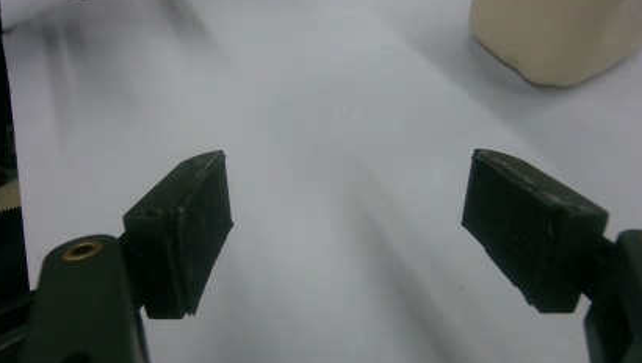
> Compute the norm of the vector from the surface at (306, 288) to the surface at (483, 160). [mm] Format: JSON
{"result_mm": 102}
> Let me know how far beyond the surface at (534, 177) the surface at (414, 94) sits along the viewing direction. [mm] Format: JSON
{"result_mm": 126}
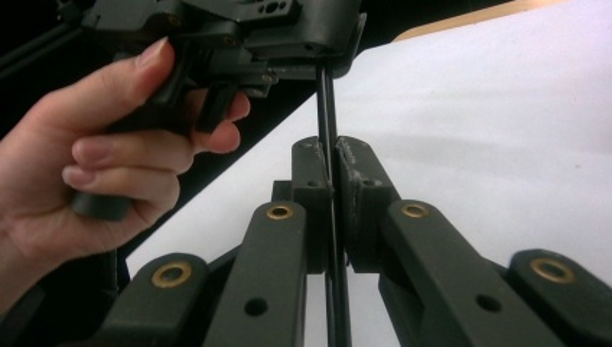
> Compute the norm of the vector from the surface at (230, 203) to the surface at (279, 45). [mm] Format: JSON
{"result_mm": 277}
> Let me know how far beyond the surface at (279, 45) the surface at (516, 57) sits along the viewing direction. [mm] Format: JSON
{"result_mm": 176}
